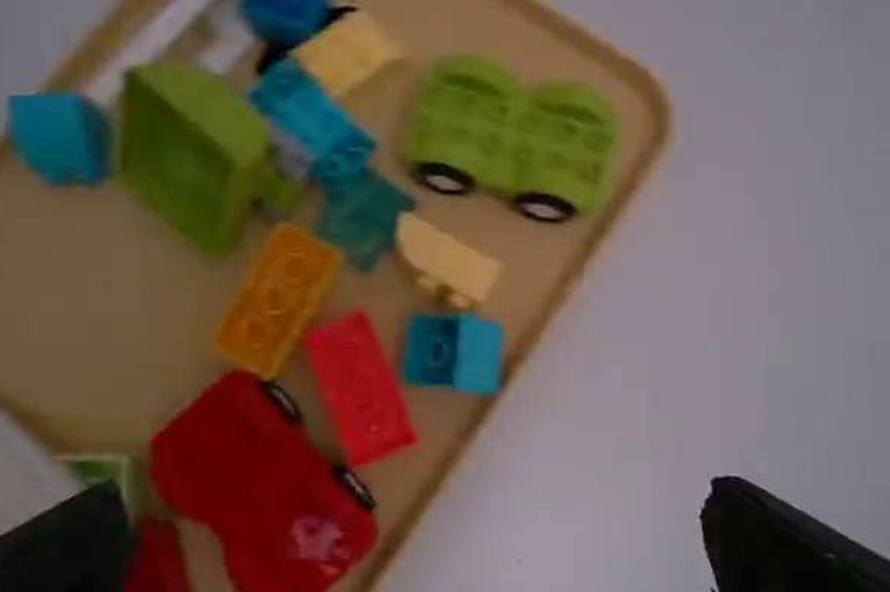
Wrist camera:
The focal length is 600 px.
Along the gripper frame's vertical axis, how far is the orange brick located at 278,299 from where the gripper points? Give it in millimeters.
Down by 43 mm.
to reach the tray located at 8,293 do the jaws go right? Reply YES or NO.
NO.
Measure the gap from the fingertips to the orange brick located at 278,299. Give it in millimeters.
180 mm.
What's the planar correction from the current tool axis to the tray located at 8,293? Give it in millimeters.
Left by 195 mm / down by 49 mm.
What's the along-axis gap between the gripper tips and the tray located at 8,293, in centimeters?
18 cm.
